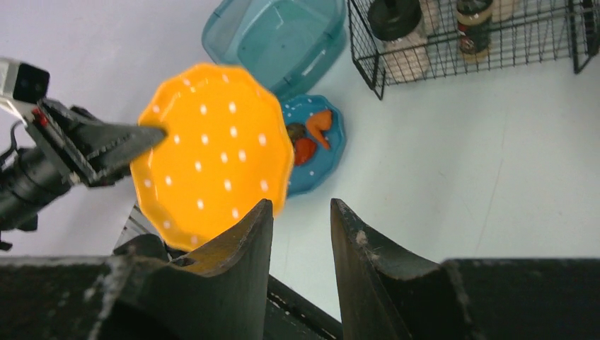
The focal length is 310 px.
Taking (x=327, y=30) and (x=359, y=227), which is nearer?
(x=359, y=227)

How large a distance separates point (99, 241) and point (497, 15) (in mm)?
935

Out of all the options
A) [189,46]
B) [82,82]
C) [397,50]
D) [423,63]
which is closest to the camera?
[397,50]

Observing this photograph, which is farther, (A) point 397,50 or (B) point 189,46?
(B) point 189,46

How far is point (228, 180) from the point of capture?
0.32 metres

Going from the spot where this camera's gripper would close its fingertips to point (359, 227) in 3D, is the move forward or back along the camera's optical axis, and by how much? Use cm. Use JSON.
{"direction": "back", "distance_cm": 4.5}

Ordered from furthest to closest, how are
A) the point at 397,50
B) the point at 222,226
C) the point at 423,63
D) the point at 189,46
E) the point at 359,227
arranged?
the point at 189,46 > the point at 423,63 > the point at 397,50 > the point at 222,226 > the point at 359,227

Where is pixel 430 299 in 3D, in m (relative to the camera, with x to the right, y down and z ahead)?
(0.017, 0.017, 0.040)

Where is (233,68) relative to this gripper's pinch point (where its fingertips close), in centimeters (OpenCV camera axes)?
(-6.8, -11.9, 15.2)

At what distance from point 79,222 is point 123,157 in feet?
1.72

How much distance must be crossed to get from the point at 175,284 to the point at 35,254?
85.8cm

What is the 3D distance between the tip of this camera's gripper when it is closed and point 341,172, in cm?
35.4

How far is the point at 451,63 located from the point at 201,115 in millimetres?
372

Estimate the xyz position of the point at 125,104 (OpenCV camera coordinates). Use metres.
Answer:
(-0.419, -0.158, 0.715)

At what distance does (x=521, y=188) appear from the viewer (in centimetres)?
36.0

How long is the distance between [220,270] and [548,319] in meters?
0.05

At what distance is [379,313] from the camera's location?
0.06 meters

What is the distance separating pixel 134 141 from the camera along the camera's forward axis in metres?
0.33

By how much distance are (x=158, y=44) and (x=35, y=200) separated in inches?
21.16

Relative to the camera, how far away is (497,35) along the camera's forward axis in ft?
1.42

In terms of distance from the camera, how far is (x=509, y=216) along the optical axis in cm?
35.8

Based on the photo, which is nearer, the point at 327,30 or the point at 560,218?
the point at 560,218

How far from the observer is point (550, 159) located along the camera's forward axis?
1.162 feet

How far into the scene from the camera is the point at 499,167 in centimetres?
37.9

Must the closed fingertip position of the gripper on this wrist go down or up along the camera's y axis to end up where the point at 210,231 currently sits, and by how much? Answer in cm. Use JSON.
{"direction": "down", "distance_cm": 4.6}

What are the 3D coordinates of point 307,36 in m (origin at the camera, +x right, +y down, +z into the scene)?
(0.010, -0.286, 0.644)

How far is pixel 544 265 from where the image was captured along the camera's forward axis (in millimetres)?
34
